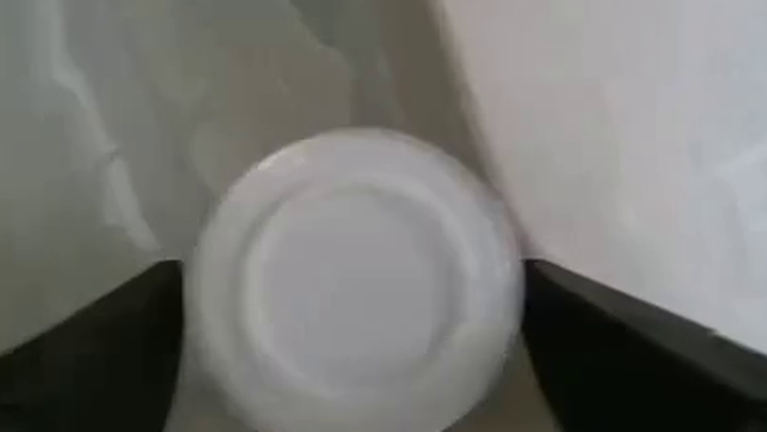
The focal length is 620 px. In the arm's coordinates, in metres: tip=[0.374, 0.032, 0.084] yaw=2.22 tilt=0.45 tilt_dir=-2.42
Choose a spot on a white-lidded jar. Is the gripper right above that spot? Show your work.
White-lidded jar: pixel (350, 287)
Where the gripper would land: (355, 286)
Offset right in the image ~ -0.002 m
Offset up in the image ~ 0.001 m
Image right, in the arm's axes = (cos(yaw), sin(yaw)) = (cos(2.22), sin(2.22)) = (-0.605, 0.797)
Image up, in the arm's axes = (-sin(yaw), cos(yaw)) = (-0.797, -0.605)
Move = offset right * image right + offset up * image up = -0.002 * (-0.605, 0.797) + 0.001 * (-0.797, -0.605) = (0.000, -0.002) m
Target = tip + move = (0.374, 0.032) + (0.000, -0.002) = (0.374, 0.030) m
Distance to move = sqrt(0.000**2 + (-0.002)**2) = 0.002 m
Lined up (within 0.02 m)? 0.002 < 0.02, so yes
